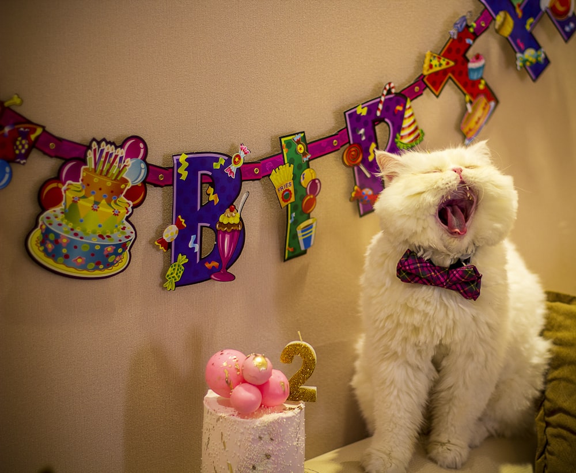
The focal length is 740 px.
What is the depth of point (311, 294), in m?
0.929
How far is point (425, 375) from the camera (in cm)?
84.6
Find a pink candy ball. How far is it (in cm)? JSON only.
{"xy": [224, 371], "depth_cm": 74.2}
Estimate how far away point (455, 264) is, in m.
0.814
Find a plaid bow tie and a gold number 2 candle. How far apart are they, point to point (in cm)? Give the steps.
Plaid bow tie: pixel (439, 275), depth ≈ 80.4 cm
Gold number 2 candle: pixel (301, 372), depth ≈ 77.8 cm
Difference across the image ≈ 18.1 cm
Depth difference = 80.4 − 77.8 = 2.6 cm
Distance = √(difference across the image² + depth difference²) = √(18.1² + 2.6²) = 18.3 cm
